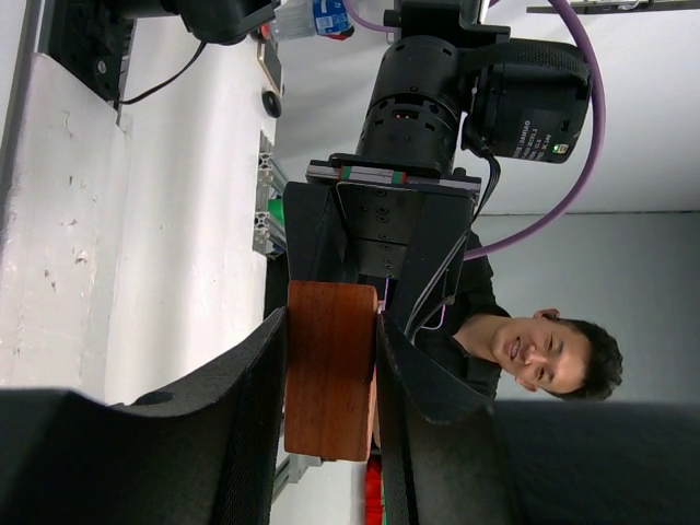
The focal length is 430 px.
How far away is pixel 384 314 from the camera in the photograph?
0.135 metres

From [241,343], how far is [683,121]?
166.5 cm

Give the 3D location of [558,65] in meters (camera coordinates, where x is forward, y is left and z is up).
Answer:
(0.228, -0.113, 0.108)

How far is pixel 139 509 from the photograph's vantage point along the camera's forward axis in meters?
0.047

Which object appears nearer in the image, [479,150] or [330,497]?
[479,150]

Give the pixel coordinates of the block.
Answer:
(331, 372)

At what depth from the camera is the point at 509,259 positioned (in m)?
2.074

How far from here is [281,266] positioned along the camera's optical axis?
1.031m

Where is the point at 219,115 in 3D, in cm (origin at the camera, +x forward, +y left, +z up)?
(64.2, 19.5, 22.6)

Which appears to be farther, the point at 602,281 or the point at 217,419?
the point at 602,281

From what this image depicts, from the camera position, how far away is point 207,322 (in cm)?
62.5

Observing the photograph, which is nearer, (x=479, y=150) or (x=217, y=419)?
(x=217, y=419)

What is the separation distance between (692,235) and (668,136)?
853 mm

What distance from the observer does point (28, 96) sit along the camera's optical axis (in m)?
0.306

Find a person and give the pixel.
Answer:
(547, 350)

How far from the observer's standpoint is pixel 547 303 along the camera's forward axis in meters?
2.015

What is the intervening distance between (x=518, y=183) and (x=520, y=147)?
65.53 inches

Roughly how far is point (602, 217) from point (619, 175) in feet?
1.431

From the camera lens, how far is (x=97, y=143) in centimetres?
37.5
